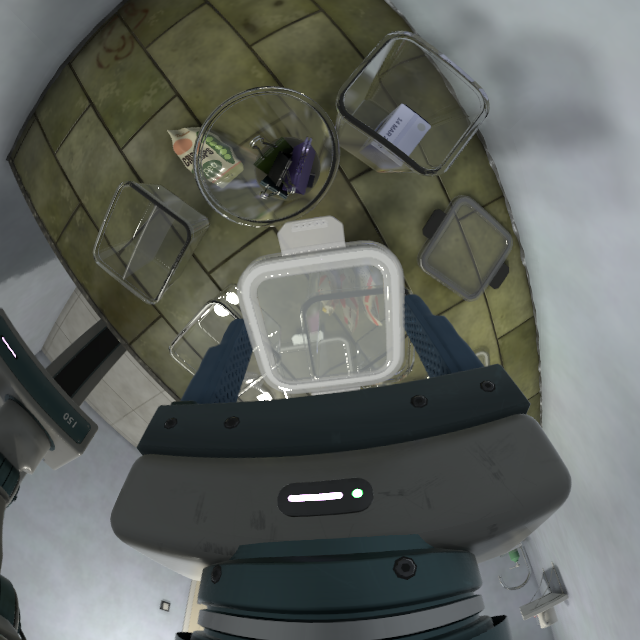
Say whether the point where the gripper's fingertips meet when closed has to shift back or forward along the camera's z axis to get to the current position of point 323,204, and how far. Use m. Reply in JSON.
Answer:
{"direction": "forward", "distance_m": 0.138}

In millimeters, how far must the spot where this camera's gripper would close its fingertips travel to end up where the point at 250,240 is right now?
202

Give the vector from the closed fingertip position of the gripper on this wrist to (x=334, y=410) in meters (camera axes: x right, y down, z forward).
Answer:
(0.001, 0.023, -0.093)

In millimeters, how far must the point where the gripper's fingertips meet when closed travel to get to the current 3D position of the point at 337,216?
188

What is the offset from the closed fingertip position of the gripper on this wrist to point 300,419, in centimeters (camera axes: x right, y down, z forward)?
(-0.8, 2.5, -9.4)

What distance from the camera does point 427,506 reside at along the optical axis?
0.042m

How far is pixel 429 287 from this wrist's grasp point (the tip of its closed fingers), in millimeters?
237

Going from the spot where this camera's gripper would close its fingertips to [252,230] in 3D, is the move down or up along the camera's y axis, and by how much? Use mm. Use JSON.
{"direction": "up", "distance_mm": 106}

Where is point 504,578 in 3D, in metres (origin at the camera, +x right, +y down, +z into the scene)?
(1.505, 2.108, 1.230)

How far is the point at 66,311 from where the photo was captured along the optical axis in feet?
4.198

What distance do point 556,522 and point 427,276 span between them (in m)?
0.975

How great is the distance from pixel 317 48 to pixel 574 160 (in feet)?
0.939

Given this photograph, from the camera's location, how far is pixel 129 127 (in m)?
0.240

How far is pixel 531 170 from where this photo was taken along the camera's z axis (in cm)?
20.8

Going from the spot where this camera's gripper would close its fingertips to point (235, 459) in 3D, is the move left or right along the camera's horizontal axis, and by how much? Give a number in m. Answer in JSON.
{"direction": "left", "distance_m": 0.024}

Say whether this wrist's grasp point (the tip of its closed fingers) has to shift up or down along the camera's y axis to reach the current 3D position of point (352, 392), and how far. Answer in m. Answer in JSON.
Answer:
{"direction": "down", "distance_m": 0.019}

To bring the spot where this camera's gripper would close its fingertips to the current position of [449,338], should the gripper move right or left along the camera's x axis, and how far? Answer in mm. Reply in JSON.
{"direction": "right", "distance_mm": 52}

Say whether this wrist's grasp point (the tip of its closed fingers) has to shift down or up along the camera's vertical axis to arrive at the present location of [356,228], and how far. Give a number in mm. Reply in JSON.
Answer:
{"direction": "up", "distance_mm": 108}

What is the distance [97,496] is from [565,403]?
2.527 metres

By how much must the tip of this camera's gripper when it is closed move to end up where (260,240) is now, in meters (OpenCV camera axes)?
(-0.074, -0.095, 0.156)
